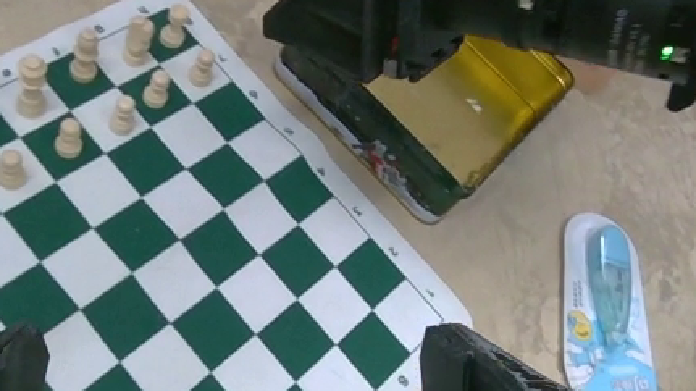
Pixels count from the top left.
Should you shift left or right to be lined up with the board near 231,299?
left

Is the board near 231,299 beyond where the jaws end up after a 7 centimetres advance along their pointing direction? True or false?
true

